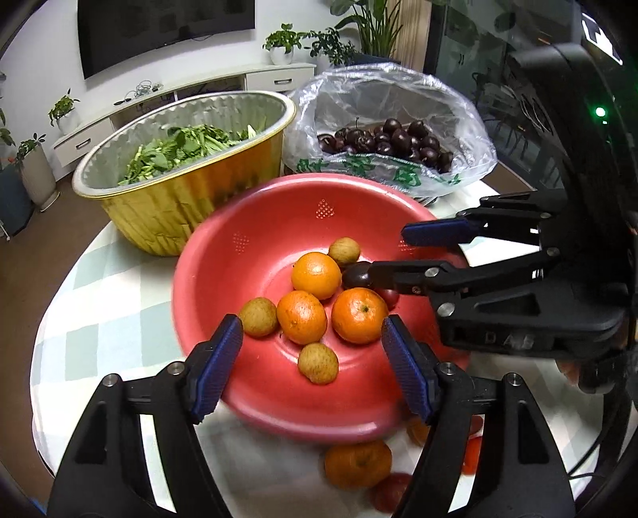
the orange width (real): 0.030 m
depth to the orange: 0.147 m
camera range to the red bowl: 0.170 m
